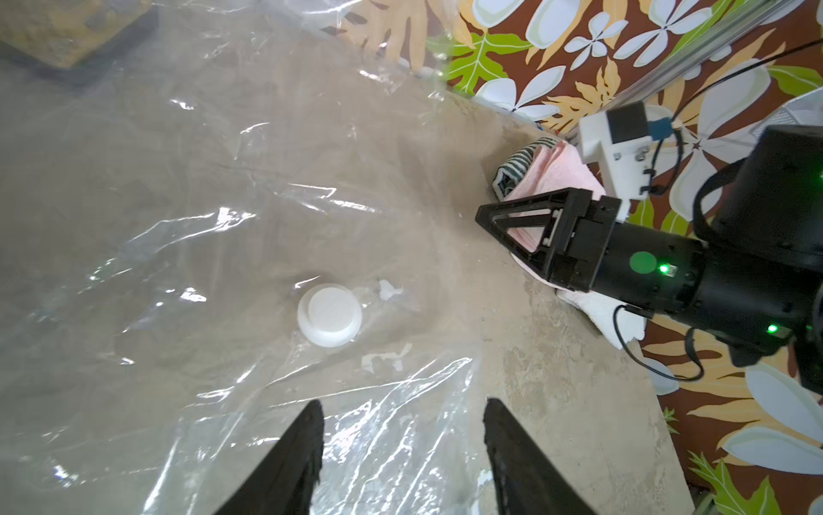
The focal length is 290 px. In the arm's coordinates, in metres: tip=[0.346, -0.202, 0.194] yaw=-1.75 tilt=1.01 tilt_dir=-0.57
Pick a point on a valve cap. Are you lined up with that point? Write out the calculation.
Valve cap: pixel (329, 314)
Going straight down, the gripper lands at: (295, 404)
Gap right in the picture ≈ 0.011 m
Gap up in the picture ≈ 0.063 m
Picture right, in the arm's axes = (cos(yaw), sin(yaw)) = (cos(-1.75), sin(-1.75)) = (-0.178, -0.984)
Picture up, in the arm's axes = (-sin(yaw), cos(yaw)) = (0.984, -0.178)
Move = gap right × picture right + gap up × picture up = 0.011 × (-0.178, -0.984) + 0.063 × (0.984, -0.178) = (0.060, -0.022) m
Target = tip + move = (0.346, -0.202) + (0.060, -0.022) = (0.406, -0.224) m
Distance to move = √(0.060² + (-0.022)²) = 0.064 m
Lined up (within 0.02 m)? 0.064 ≥ 0.02, so no
